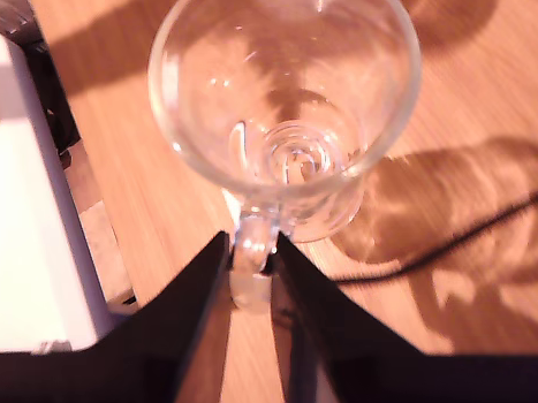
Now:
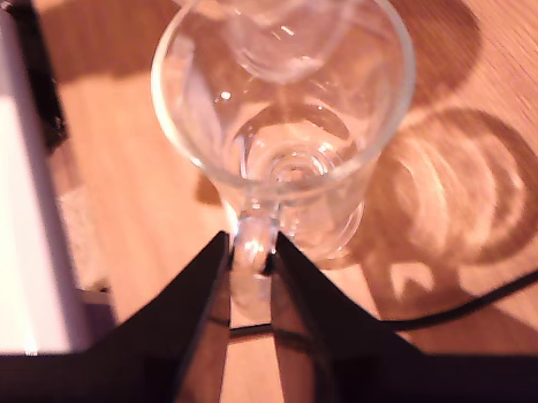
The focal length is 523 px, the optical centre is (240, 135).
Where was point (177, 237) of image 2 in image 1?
[184, 224]
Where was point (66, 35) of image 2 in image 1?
[73, 59]
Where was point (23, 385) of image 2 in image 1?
on the gripper
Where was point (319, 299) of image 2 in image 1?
on the gripper
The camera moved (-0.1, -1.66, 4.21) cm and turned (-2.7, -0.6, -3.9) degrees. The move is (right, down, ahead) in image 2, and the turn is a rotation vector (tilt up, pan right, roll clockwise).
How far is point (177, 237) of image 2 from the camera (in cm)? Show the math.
Match in image 1: (184, 224)
Lens distortion: small
Corrected for the turn = (184, 224) rotated by (2.7, 0.6, 3.9) degrees = (185, 195)
Parallax in y = 195 - 237 = -42 px
Pixels from centre = 195 - 135 = 60 px
Depth = (focal length · move down - pixels from centre · move ahead) / parallax = (523 · (-1.66) - 60 · 4.21) / (-42) = (-868.18 - 252.6) / (-42) = -1120.78 / (-42) = 26.7 cm
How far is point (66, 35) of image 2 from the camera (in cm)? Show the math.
Match in image 1: (73, 59)
Lens distortion: small
Corrected for the turn = (73, 59) rotated by (2.7, 0.6, 3.9) degrees = (84, 23)
Parallax in x = 84 - 66 = 18 px
Pixels from centre = 84 - 240 = -156 px
Depth = (focal length · move right - pixels from centre · move ahead) / parallax = (523 · (-0.1) - (-156) · 4.21) / 18 = (-52.3 - (-656.76)) / 18 = 604.46 / 18 = 33.6 cm
